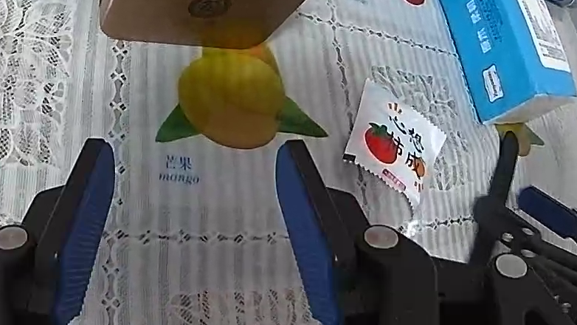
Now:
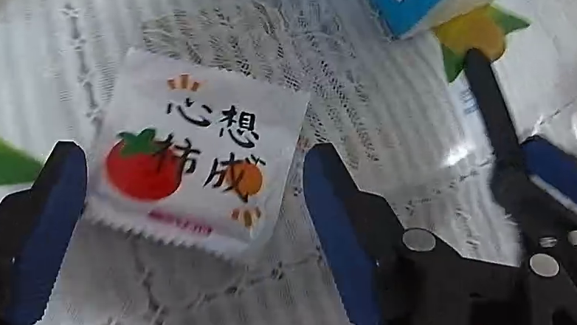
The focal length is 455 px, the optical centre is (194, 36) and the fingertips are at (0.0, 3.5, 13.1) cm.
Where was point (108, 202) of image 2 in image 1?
[365, 155]
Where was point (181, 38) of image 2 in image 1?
[389, 82]
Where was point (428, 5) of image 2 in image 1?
[507, 108]
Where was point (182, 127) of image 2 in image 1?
[396, 130]
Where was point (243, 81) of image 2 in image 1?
[416, 117]
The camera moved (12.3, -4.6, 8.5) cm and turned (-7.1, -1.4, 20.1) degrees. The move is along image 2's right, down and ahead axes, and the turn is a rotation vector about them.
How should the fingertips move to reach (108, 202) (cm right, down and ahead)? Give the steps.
Same point in image 1: (365, 155)
Lens distortion: too large to triangulate
Depth ≈ 13.0 cm
Right of the camera ≈ -2.6 cm
Down from the camera ≈ 5.0 cm
Offset = (right, down, depth) − fingertips = (-2.6, 5.0, 13.0) − (0.0, 3.5, 13.1) = (-2.6, 1.5, -0.1) cm
Between the fingers? maybe
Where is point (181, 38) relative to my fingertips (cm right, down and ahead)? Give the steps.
Same point in image 1: (389, 82)
Lens distortion: too large to triangulate
Depth ≈ 16.3 cm
Right of the camera = (x − centre x) × depth ÷ focal length = (181 − 194) × 16.3 ÷ 455 = -0.5 cm
Down from the camera = (y − centre y) × depth ÷ focal length = (38 − 36) × 16.3 ÷ 455 = 0.1 cm
Offset = (right, down, depth) − fingertips = (-0.5, 0.1, 16.3) − (0.0, 3.5, 13.1) = (-0.5, -3.4, 3.2) cm
Between the fingers? no
